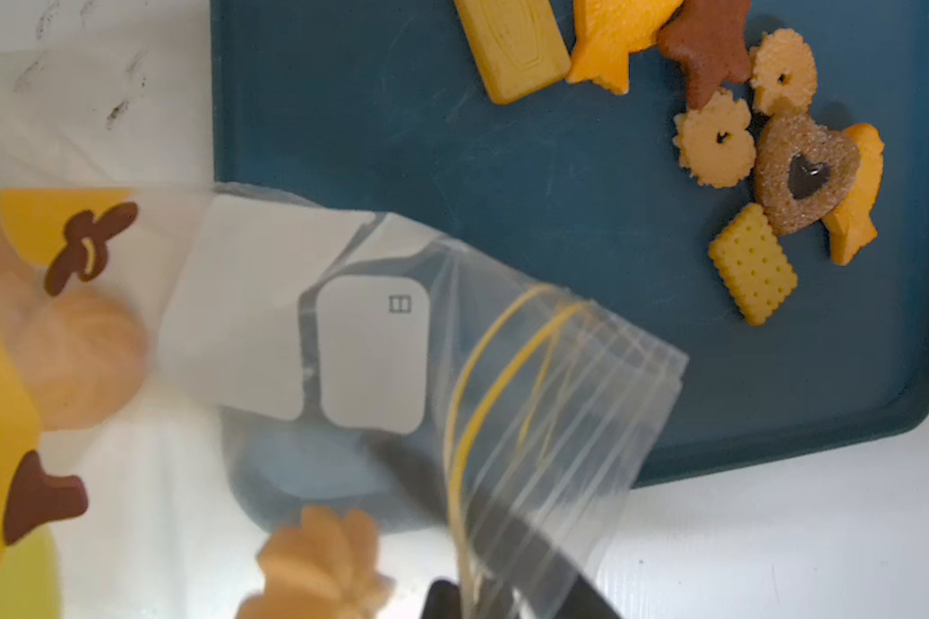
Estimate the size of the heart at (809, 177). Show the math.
Physical size ≈ 4.9 cm
Edges: (778, 114), (827, 213)
Apparent size = √((827 - 778)² + (213 - 114)²) = 110 px
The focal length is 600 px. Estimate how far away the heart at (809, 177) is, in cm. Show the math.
Depth = focal length · physical size / apparent size = 600 · 4.9 / 110 = 26.7 cm
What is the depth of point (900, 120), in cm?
32.3
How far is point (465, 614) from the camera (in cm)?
8.4
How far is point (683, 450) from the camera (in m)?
0.276
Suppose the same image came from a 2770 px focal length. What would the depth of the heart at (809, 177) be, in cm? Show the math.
Depth = focal length · physical size / apparent size = 2770 · 4.9 / 110 = 123.4 cm
